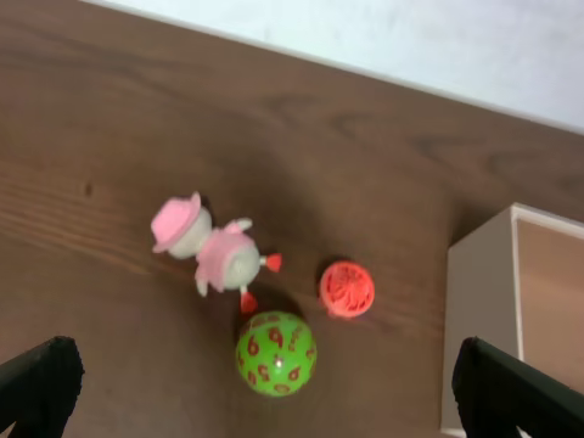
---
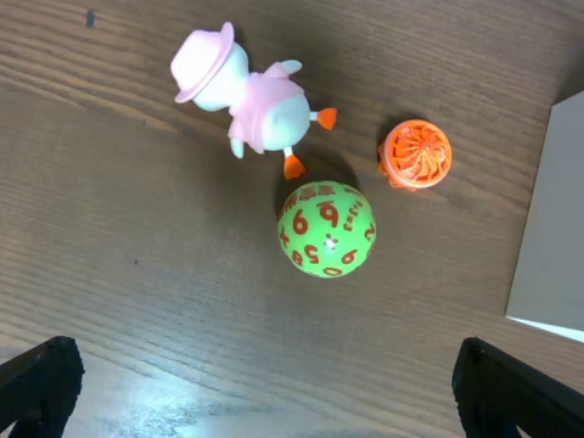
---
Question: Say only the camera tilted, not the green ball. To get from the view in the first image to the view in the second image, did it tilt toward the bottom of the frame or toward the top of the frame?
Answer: Toward the bottom of the frame.

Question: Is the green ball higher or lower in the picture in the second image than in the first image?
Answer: Higher.

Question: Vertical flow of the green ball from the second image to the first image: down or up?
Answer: Down.

